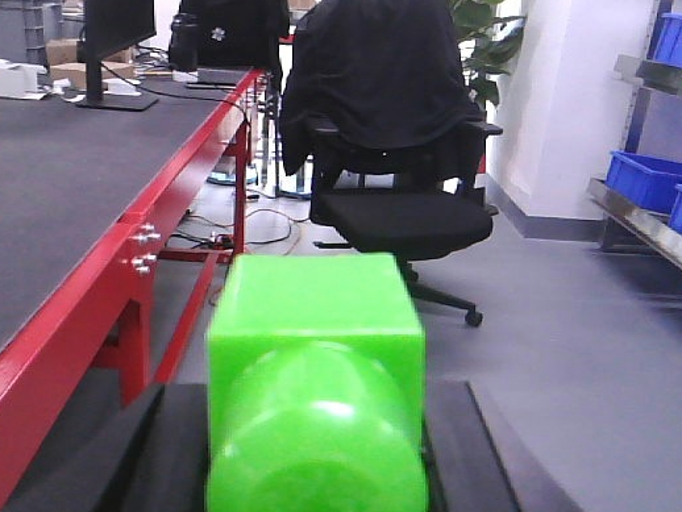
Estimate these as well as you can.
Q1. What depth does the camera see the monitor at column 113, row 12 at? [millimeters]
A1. About 1551 mm.

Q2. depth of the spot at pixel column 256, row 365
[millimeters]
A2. About 89 mm.

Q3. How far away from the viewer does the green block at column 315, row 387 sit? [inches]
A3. About 3.2 in.

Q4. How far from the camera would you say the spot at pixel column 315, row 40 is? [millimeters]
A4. About 2113 mm.

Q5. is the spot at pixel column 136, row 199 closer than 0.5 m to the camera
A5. No.

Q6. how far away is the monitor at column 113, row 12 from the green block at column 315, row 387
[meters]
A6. About 1.684 m.

